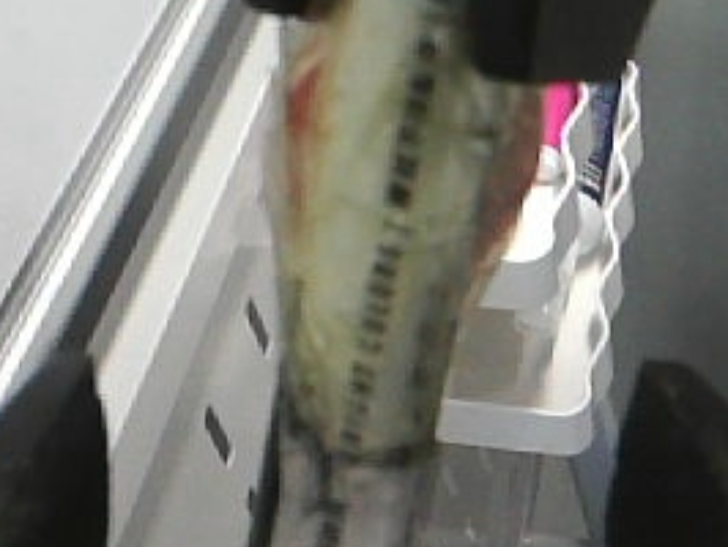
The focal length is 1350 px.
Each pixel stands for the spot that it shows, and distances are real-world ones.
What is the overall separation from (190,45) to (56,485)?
0.928ft

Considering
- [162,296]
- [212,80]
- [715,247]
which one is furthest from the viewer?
[715,247]

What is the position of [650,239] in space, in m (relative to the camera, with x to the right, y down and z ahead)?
(0.283, -0.034, 1.347)

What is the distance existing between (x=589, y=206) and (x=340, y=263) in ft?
1.423

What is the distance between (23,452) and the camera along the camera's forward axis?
0.095 meters

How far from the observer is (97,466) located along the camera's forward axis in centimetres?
11.0

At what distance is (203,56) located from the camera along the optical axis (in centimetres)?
38.0

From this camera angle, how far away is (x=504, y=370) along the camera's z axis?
52.9 cm

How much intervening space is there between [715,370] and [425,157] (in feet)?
3.822

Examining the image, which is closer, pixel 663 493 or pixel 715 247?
pixel 663 493

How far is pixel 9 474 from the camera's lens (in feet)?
0.302

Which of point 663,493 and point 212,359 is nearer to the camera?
point 663,493

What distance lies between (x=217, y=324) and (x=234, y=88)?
72 mm

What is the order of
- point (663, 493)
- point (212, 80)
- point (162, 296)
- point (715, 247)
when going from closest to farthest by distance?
point (663, 493)
point (162, 296)
point (212, 80)
point (715, 247)

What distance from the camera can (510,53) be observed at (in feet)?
0.344

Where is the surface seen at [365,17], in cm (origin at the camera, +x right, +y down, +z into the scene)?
(0.0, -2.1, 10.9)

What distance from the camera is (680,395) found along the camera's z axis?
4.18 inches

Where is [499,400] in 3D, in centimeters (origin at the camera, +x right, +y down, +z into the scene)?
(5.0, 4.6, 51.6)

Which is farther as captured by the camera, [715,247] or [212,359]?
[715,247]

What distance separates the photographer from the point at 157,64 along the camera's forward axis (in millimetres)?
356

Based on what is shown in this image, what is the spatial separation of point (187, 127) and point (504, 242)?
0.875 feet

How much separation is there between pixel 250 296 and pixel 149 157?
0.087m

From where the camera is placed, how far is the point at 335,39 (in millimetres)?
111
